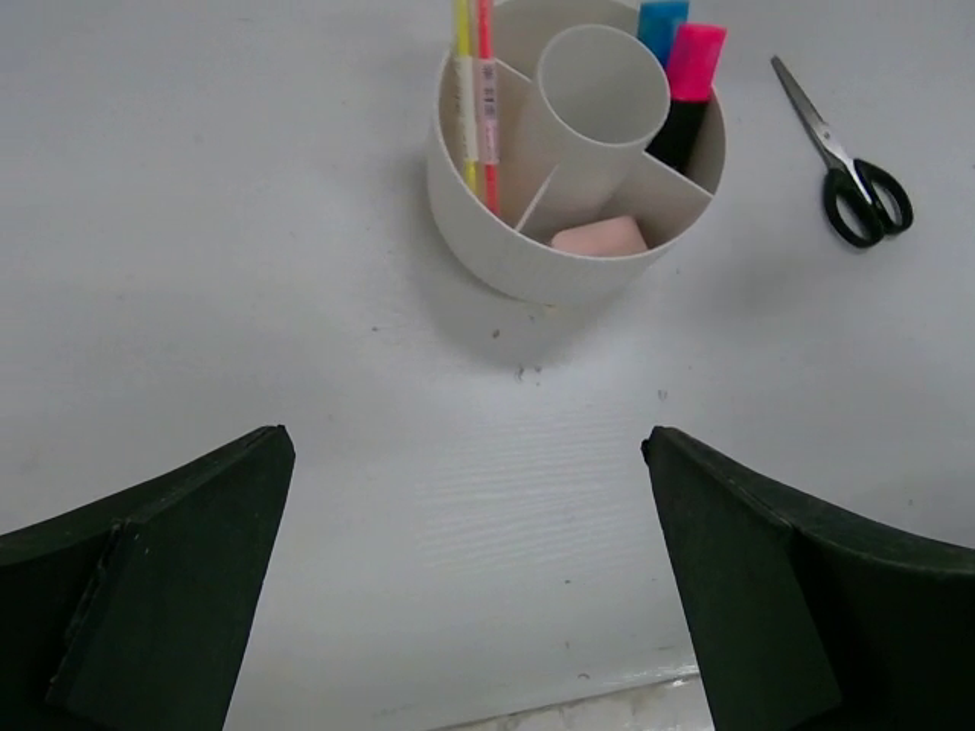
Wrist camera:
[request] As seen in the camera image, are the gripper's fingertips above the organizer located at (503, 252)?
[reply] no
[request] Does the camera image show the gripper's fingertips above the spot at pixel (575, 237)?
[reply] no
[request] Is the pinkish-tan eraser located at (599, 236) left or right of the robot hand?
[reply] right
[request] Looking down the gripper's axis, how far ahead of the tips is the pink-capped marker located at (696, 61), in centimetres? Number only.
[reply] 21.6
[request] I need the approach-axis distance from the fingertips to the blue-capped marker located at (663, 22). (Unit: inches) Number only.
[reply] 9.0
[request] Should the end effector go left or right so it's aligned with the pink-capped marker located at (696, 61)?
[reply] right
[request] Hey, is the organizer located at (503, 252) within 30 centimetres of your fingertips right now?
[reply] yes
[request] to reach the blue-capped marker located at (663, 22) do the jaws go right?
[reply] yes
